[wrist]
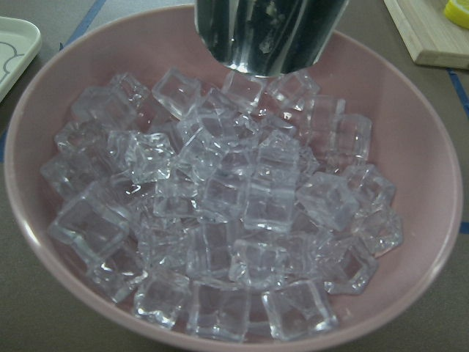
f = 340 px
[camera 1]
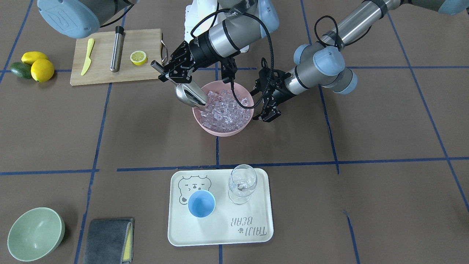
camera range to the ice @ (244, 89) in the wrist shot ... 9 inches
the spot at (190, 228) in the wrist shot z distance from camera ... 6 inches
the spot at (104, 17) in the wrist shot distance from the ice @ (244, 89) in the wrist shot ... 9 inches
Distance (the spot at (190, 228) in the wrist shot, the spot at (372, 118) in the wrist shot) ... 5 inches
